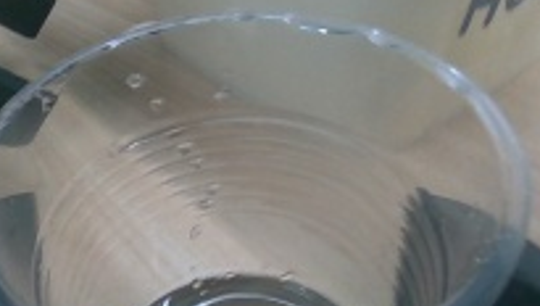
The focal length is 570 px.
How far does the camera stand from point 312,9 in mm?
203

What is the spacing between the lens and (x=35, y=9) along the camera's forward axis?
24.8 centimetres

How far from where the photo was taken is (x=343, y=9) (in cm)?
19.3

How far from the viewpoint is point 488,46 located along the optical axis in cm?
22.2

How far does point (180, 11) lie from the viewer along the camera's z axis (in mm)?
266

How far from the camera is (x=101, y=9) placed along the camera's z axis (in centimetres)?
31.0

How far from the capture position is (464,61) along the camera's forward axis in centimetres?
21.3
